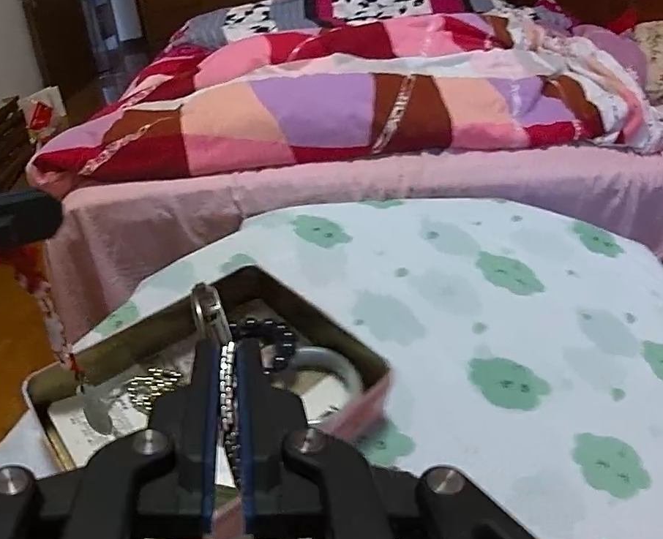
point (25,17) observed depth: 227.0 cm
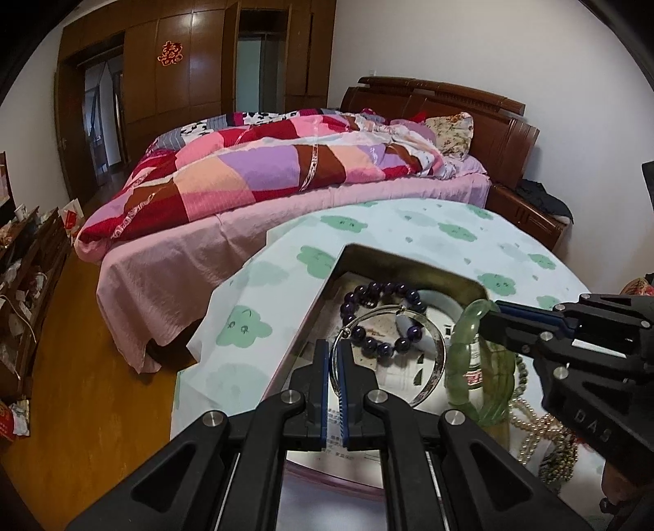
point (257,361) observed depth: 18.0 cm
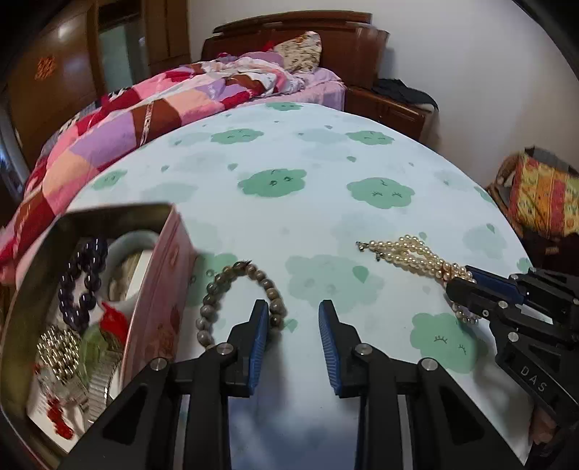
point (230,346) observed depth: 7.9 cm
